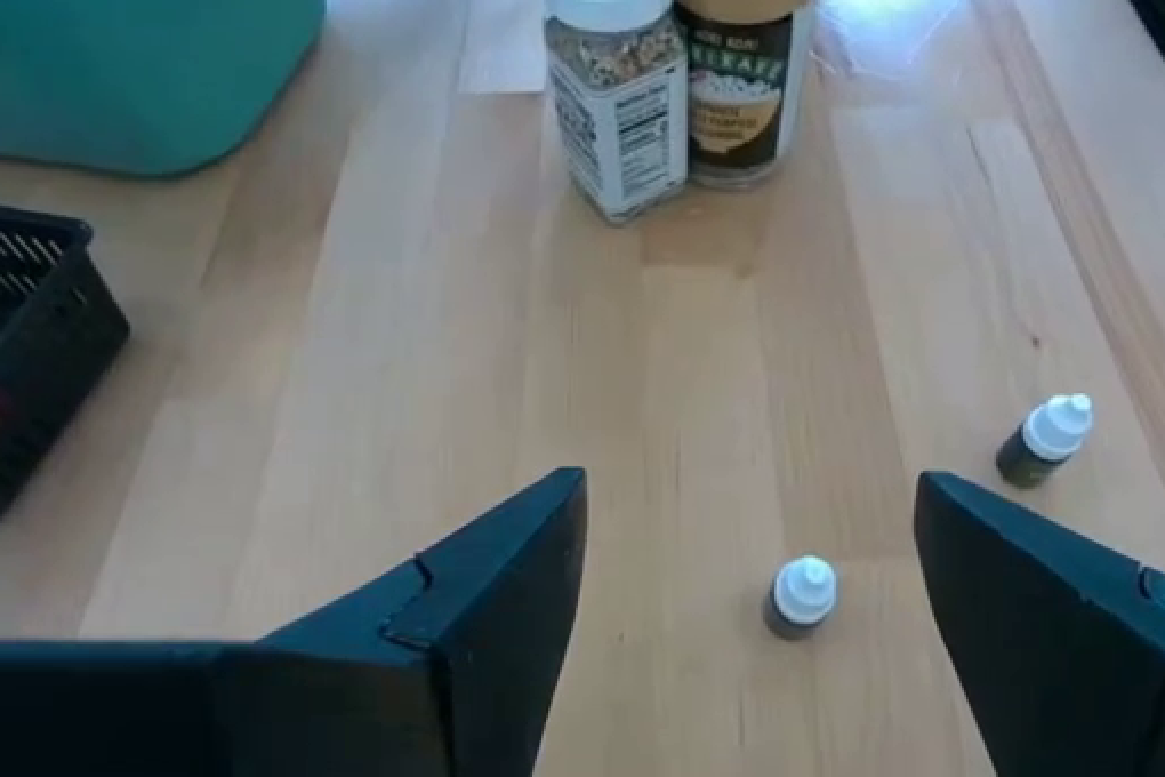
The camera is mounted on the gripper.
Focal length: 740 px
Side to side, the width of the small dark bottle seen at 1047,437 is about 1.9 cm.
